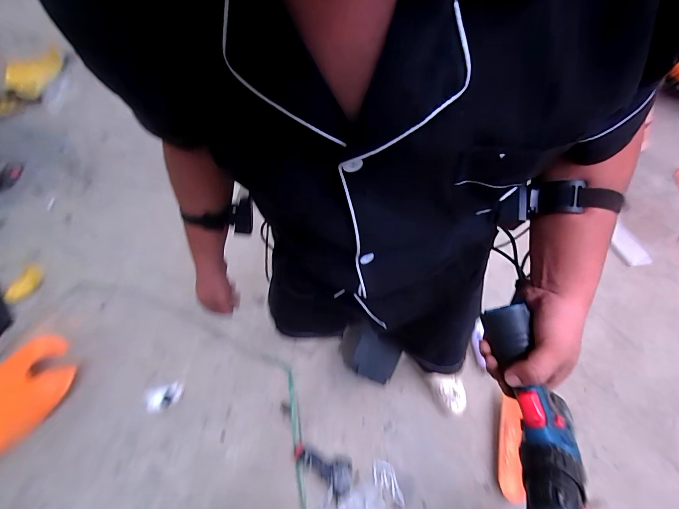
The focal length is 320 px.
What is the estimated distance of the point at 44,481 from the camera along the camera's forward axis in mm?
1239

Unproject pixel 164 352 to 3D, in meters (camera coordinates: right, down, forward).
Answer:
(-0.805, 0.452, 1.460)

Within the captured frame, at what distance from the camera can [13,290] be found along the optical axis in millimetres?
1794

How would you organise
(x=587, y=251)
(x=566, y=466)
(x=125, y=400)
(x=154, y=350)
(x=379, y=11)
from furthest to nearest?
1. (x=154, y=350)
2. (x=125, y=400)
3. (x=587, y=251)
4. (x=566, y=466)
5. (x=379, y=11)

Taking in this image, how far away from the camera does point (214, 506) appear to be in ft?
3.783

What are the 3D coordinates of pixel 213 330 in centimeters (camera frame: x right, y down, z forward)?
(-59.4, 36.2, 149.7)

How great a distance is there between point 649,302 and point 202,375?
80.34 inches

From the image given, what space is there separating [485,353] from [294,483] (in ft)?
3.807

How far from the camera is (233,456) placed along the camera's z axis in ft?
4.062

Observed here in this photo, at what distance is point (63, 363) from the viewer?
1.406m

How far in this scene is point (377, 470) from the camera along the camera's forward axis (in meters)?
1.180

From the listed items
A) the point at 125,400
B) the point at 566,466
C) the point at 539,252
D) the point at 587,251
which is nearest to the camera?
the point at 566,466

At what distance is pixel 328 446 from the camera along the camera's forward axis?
1213mm

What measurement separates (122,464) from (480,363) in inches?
58.97

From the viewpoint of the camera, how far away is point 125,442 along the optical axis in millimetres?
1277

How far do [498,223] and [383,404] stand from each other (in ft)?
3.626

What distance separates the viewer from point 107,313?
61.91 inches

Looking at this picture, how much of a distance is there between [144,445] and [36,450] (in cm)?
45.3

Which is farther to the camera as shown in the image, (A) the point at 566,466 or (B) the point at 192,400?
(B) the point at 192,400

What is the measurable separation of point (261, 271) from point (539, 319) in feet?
4.342

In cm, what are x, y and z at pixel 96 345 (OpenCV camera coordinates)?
(-111.9, 41.9, 146.3)

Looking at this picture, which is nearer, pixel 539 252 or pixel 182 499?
pixel 539 252

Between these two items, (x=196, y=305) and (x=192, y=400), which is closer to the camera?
(x=192, y=400)
